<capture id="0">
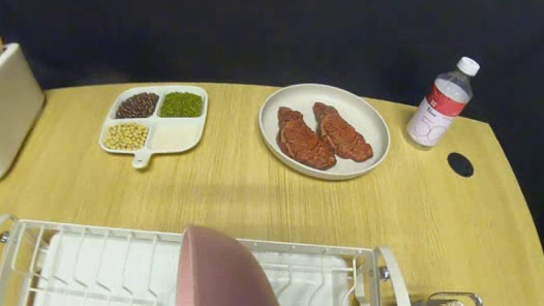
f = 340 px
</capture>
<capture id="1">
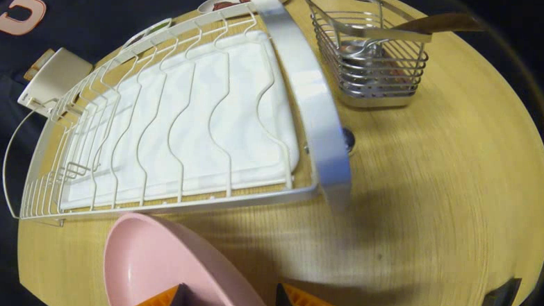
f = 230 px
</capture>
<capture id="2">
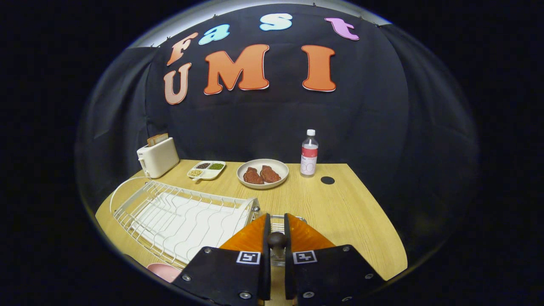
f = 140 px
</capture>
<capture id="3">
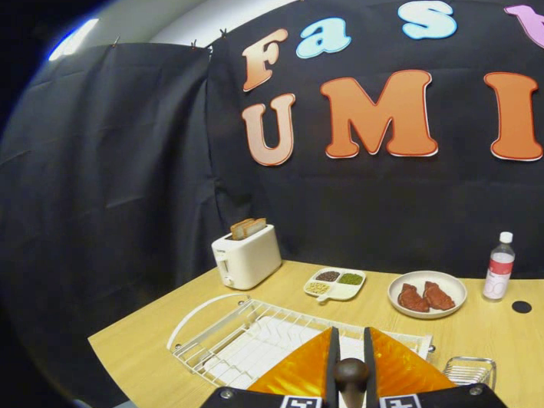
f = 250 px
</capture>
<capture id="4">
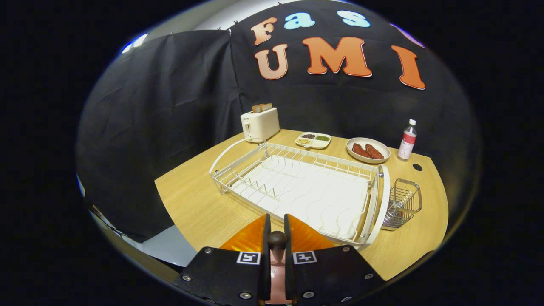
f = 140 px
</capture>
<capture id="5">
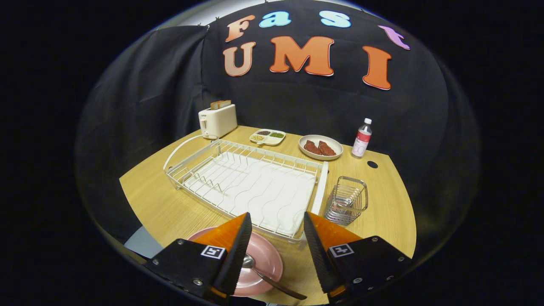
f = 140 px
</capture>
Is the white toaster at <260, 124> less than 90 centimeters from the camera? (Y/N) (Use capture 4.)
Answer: Y.
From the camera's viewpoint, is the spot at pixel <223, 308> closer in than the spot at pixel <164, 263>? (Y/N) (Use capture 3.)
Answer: Y.
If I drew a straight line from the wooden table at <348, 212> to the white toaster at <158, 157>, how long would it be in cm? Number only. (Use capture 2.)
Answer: 73.8
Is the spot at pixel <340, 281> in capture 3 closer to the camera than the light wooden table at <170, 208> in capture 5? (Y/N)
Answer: N.
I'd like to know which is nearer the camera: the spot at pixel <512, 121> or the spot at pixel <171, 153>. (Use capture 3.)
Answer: spot at pixel <512, 121>
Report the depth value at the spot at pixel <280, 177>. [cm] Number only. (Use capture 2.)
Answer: 47.7
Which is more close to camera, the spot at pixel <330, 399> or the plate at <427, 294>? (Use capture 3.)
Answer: spot at pixel <330, 399>
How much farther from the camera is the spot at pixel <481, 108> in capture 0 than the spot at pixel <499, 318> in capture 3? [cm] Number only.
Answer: 31.9
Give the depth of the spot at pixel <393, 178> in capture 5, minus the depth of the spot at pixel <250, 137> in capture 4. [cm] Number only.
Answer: -26.2
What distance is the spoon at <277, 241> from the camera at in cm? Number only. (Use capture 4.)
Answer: 8.4
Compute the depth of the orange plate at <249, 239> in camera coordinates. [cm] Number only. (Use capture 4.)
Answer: 8.8
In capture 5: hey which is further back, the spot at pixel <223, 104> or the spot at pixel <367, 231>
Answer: spot at pixel <223, 104>
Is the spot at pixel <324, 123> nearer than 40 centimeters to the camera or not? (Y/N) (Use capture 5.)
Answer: N.
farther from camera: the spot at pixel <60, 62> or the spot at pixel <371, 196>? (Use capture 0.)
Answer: spot at pixel <60, 62>
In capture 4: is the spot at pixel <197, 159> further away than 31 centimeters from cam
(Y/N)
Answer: Y.
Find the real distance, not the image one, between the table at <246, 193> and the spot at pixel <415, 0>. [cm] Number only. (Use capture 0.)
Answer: 43.6
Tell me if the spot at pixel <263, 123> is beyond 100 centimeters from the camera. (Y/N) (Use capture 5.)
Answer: N.
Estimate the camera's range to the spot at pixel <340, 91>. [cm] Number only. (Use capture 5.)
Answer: 54.8
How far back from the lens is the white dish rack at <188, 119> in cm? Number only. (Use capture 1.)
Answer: 21.8
